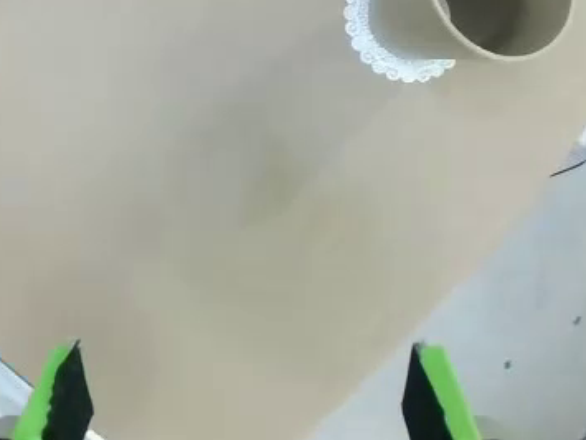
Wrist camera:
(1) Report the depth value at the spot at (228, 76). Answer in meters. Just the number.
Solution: 0.417
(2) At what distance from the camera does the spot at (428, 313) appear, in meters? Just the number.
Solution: 0.474
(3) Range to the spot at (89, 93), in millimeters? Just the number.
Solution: 407
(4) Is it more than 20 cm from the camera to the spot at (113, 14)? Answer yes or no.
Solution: Yes.
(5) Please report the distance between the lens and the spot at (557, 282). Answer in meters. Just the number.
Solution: 1.462
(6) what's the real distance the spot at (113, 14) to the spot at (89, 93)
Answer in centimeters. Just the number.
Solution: 6.1
